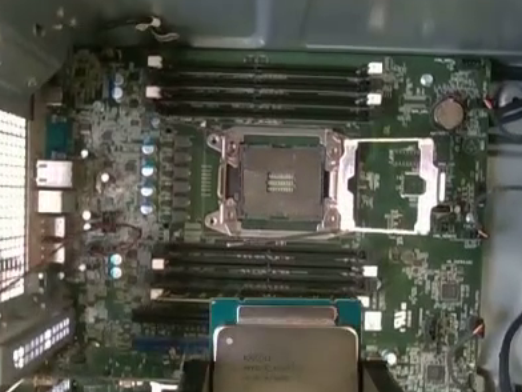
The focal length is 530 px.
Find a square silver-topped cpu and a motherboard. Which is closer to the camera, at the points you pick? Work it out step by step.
Square silver-topped cpu: at (284, 378), depth ≈ 15.8 cm
Motherboard: at (236, 172), depth ≈ 36.8 cm
Depths: 15.8 < 36.8
Closer: square silver-topped cpu
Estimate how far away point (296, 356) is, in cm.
15.8
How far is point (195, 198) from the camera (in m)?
0.37
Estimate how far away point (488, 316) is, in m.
0.39
